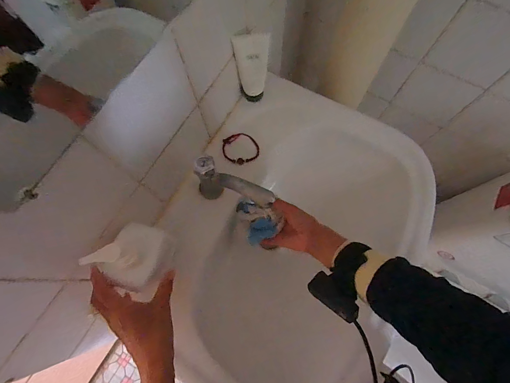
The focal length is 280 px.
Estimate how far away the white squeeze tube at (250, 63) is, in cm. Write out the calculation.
Edge pixels: (251, 33), (251, 101)
Actual size: about 12.2 cm
Apparent size = 101 - 33 = 68 px
Distance from the camera = focal length * actual size / apparent size = 280 * 12.2 / 68 = 50.2 cm
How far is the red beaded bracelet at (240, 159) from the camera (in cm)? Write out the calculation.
Edge pixels: (221, 148), (259, 148)
Actual size: about 7.3 cm
Apparent size = 259 - 221 = 38 px
Distance from the camera = focal length * actual size / apparent size = 280 * 7.3 / 38 = 53.8 cm
